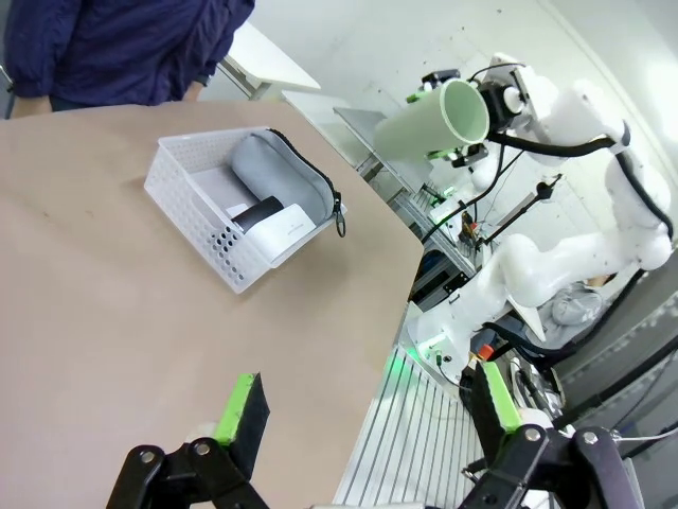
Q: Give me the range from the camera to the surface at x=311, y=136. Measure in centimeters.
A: Roughly 103.1 centimeters.
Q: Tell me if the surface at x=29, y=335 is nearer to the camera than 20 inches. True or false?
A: true
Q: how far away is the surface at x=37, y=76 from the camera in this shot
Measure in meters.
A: Roughly 0.392 meters.
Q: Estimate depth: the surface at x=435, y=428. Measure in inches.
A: Looks like 31.3 inches.
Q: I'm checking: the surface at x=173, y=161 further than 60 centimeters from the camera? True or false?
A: false
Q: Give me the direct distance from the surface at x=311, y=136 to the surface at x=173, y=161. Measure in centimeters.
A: About 66.6 centimeters apart.
